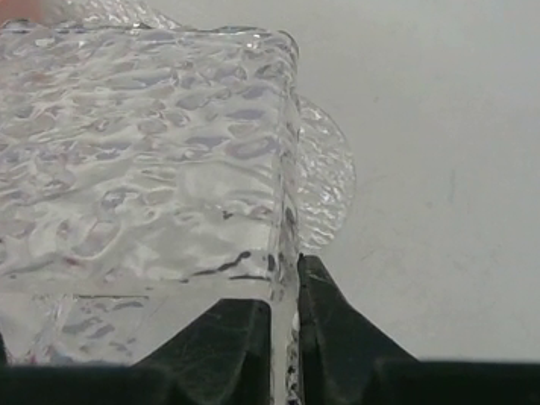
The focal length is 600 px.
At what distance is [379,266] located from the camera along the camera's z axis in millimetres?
426

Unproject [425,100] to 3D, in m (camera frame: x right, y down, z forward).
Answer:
(0.117, -0.076, 0.441)

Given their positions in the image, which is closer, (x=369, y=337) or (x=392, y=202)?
(x=369, y=337)

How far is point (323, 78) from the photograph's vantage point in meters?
0.42

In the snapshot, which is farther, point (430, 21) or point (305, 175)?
point (430, 21)

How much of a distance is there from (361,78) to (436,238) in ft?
0.43

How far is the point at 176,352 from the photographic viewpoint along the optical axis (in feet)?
0.28

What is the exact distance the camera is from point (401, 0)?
441mm

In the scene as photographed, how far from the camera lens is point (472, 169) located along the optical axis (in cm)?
44.7

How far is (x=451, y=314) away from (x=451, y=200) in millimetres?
84

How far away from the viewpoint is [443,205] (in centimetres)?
44.0

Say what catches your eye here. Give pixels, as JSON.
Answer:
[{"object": "clear rack", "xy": [102, 153]}]

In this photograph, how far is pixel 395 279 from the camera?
42.8cm

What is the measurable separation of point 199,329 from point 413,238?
0.36m

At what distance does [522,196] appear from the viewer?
456 mm

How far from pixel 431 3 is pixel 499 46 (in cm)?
6.5

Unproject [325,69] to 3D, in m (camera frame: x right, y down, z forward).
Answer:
(0.040, -0.095, 0.424)

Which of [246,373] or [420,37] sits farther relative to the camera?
[420,37]
